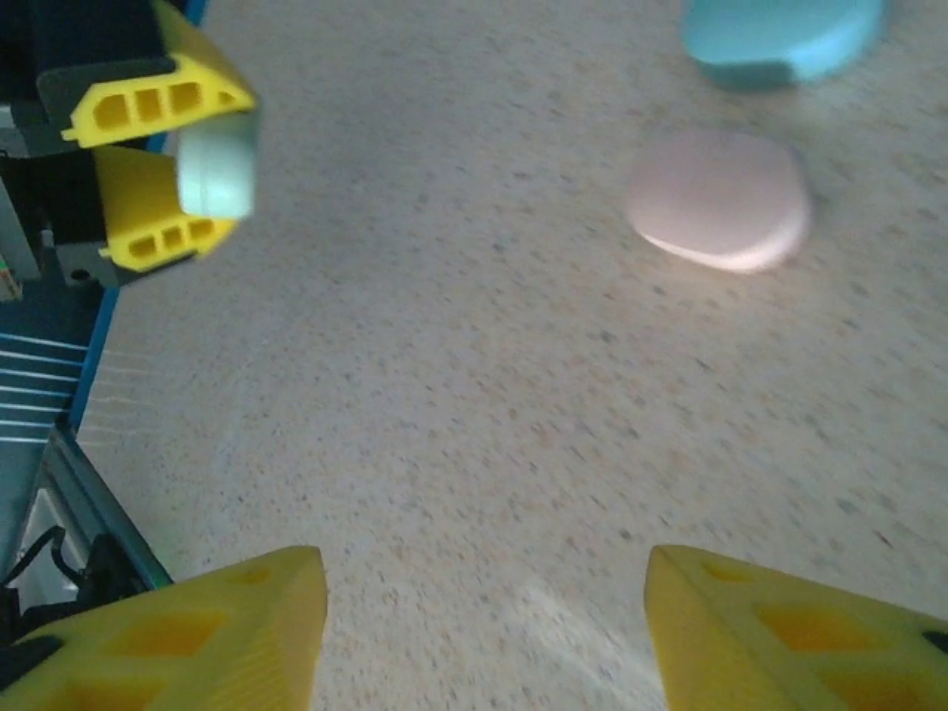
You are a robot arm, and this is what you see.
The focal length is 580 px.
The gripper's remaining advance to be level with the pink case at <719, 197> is 117 mm.
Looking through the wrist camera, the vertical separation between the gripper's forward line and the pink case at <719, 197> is 38 mm up.
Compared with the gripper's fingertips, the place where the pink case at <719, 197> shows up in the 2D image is higher.
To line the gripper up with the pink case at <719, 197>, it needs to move 74 mm to the right.
